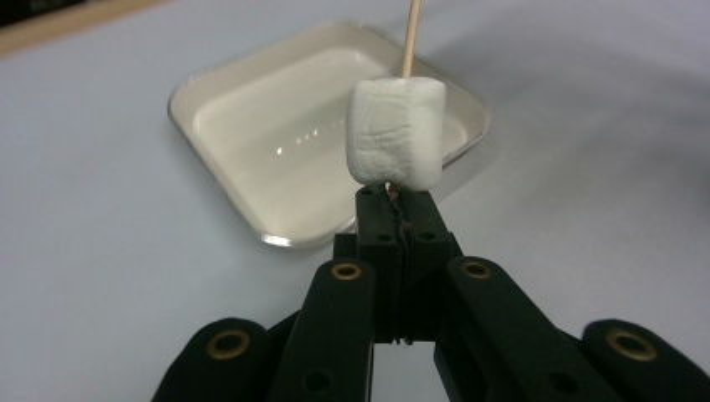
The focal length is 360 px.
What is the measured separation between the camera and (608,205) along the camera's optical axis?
7.47 inches

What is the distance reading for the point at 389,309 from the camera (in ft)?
0.260

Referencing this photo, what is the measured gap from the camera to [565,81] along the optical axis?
0.250 meters

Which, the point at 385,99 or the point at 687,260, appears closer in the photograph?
the point at 385,99

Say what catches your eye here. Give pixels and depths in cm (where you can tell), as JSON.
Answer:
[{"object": "marshmallow", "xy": [396, 131], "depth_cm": 9.1}, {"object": "wooden skewer", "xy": [409, 37]}, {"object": "white tray", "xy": [226, 168], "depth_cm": 20.9}]

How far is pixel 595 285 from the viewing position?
164 millimetres

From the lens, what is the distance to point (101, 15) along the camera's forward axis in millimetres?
355

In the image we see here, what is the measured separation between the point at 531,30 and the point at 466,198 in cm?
18.2

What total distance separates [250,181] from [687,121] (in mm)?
269

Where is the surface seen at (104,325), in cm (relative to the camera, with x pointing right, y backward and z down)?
(-11.1, -16.0, 5.5)

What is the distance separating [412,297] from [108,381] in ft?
0.463

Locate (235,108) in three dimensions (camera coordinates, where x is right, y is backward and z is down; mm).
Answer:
(-79, -240, -62)

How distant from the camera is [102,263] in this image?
0.582 feet

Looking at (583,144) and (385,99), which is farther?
(583,144)

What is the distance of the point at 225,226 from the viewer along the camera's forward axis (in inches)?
7.39

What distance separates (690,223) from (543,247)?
3.09 inches

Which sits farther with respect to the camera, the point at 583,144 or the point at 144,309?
the point at 583,144

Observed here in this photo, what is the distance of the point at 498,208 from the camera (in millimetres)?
190
